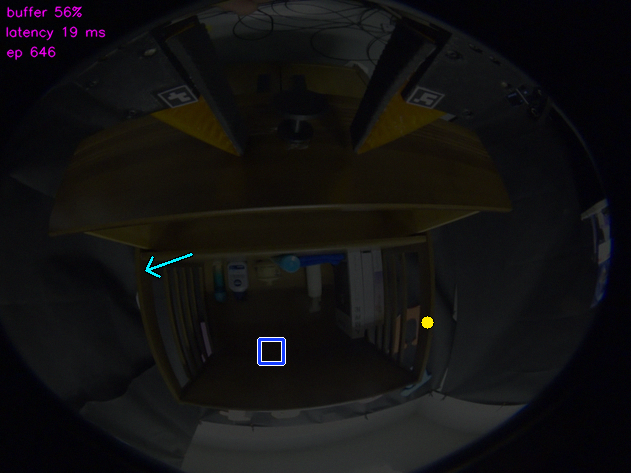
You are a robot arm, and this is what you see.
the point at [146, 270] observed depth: 0.285 m
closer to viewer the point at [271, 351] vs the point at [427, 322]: the point at [427, 322]
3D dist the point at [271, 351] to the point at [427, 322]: 0.514 m
